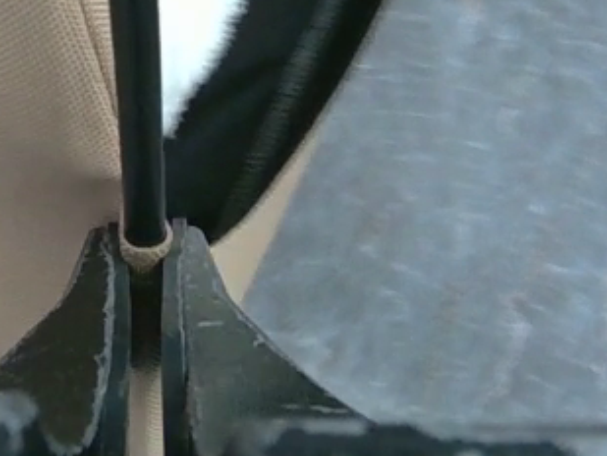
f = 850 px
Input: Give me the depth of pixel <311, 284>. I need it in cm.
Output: 34.5 cm
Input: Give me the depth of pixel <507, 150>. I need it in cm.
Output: 39.1 cm
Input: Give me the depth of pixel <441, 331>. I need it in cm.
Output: 35.7 cm
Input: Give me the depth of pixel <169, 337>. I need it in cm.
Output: 9.5 cm
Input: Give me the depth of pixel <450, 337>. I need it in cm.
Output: 35.8 cm
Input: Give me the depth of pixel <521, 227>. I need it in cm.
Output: 38.2 cm
